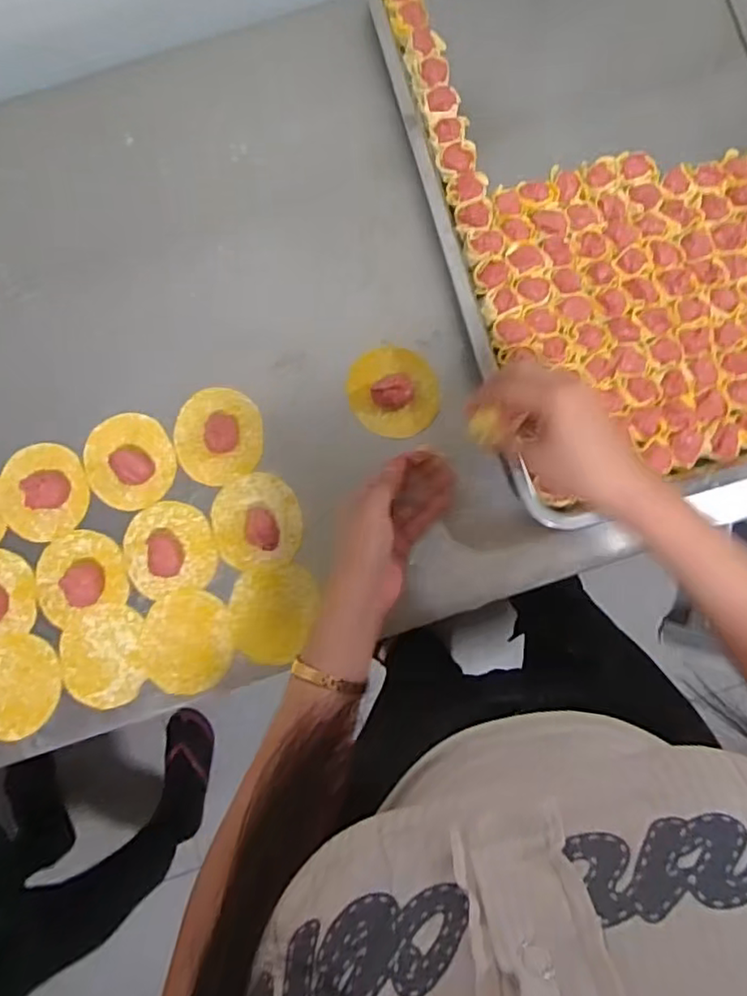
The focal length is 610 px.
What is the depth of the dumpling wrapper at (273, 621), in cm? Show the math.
Opposite edges: (275, 562), (274, 668)
Real size: about 9.3 cm
Apparent size = sqrt((275 - 274)^2 + (668 - 562)^2) = 106 px
Distance from the camera = focal length * real size / apparent size = 610 * 9.3 / 106 = 53.5 cm
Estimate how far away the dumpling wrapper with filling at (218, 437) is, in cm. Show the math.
Opposite edges: (218, 387), (218, 488)
Real size: about 9.1 cm
Apparent size = 488 - 387 = 101 px
Distance from the camera = focal length * real size / apparent size = 610 * 9.1 / 101 = 55.0 cm
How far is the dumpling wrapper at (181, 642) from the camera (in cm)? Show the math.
Opposite edges: (186, 587), (186, 697)
Real size: about 9.5 cm
Apparent size = 697 - 587 = 110 px
Distance from the camera = focal length * real size / apparent size = 610 * 9.5 / 110 = 52.7 cm
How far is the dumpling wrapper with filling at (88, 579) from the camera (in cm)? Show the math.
Opposite edges: (37, 597), (125, 561)
Real size: about 8.3 cm
Apparent size = sqrt((125 - 37)^2 + (597 - 561)^2) = 95 px
Distance from the camera = focal length * real size / apparent size = 610 * 8.3 / 95 = 53.3 cm
